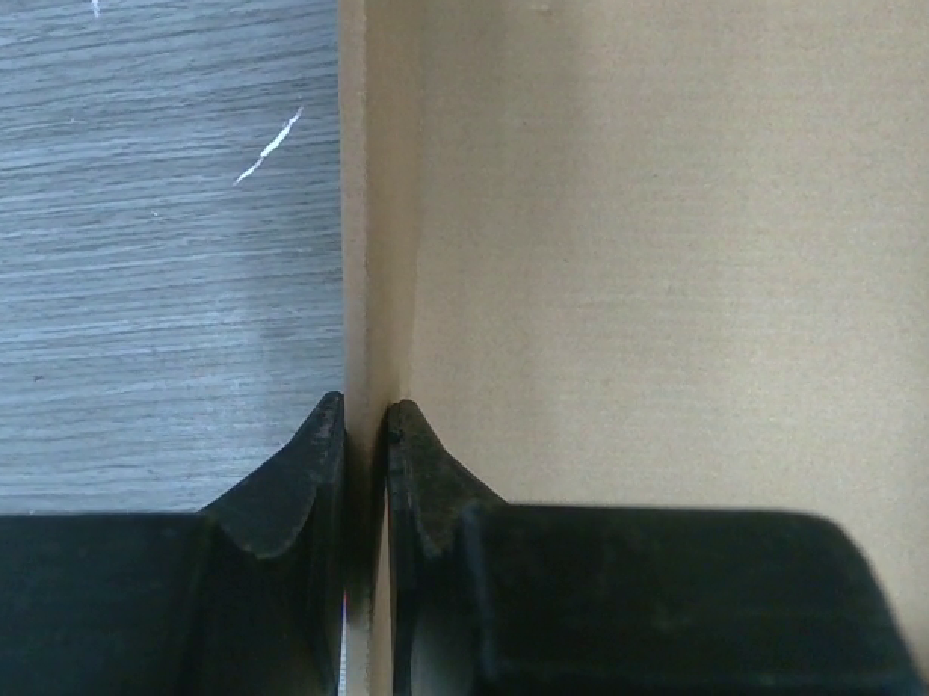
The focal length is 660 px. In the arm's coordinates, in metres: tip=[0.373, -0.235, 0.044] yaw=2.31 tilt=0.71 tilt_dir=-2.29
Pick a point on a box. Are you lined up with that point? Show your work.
Box: at (679, 160)
Where the gripper would land if lowered straight down: (374, 387)
Error right in the picture ≈ 0.072 m
Error up in the picture ≈ 0.058 m
Picture right, in the arm's axes = (cos(yaw), sin(yaw)) = (cos(2.31), sin(2.31)) = (-0.674, 0.739)
Picture up, in the arm's axes = (-sin(yaw), cos(yaw)) = (-0.739, -0.674)
Move = error right × picture right + error up × picture up = 0.072 × (-0.674, 0.739) + 0.058 × (-0.739, -0.674) = (-0.091, 0.014) m
Goal = tip + move = (0.373, -0.235) + (-0.091, 0.014) = (0.282, -0.221) m
Length of the move = √((-0.091)² + 0.014²) = 0.092 m
Lined up (within 0.02 m)? 0.092 ≥ 0.02, so no
